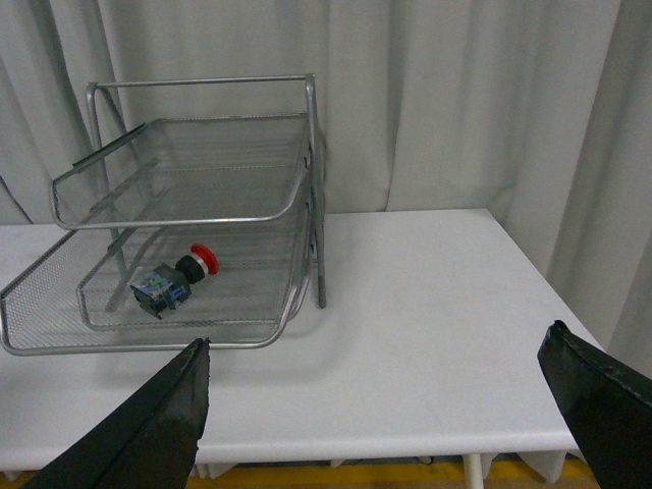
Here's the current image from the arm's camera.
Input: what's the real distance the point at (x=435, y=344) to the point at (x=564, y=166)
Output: approx. 37.9 centimeters
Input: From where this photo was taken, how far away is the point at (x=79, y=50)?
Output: approx. 59.0 centimeters
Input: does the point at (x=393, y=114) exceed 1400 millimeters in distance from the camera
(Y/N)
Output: N
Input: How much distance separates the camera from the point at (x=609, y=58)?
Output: approx. 59.8 centimeters
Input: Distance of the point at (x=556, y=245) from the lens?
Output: approx. 71.8 centimeters
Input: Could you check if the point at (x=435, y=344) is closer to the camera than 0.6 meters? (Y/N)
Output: Y
